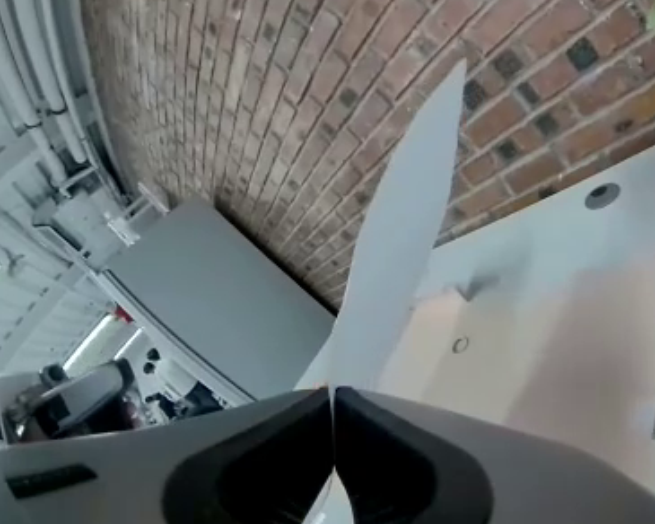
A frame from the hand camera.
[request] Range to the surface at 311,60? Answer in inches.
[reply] About 19 in from the camera.
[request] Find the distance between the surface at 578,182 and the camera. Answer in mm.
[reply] About 361 mm from the camera.
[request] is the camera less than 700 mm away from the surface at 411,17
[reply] Yes
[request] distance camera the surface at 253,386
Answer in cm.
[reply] Depth: 98 cm.
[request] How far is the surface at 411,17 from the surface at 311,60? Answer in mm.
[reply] Straight line: 231 mm.
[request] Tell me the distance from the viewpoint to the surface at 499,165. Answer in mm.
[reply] Roughly 439 mm from the viewpoint.
